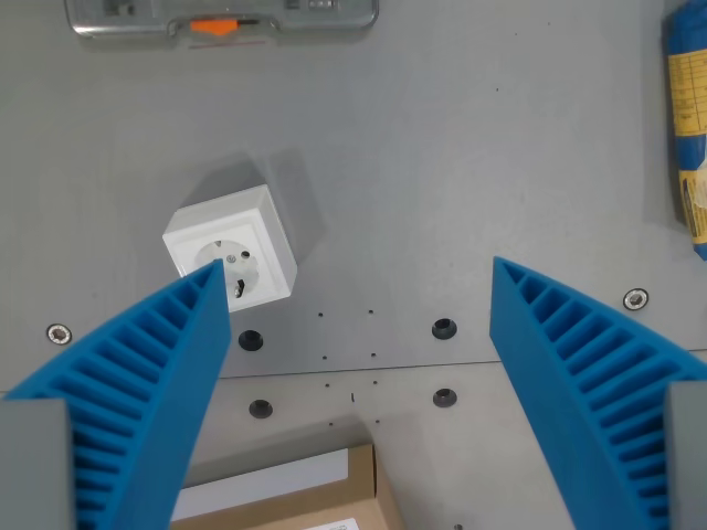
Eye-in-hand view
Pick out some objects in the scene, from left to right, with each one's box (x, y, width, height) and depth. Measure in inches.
1. white power socket: [163, 184, 134, 128], 15.5 in
2. cardboard box: [170, 445, 234, 85], 18.9 in

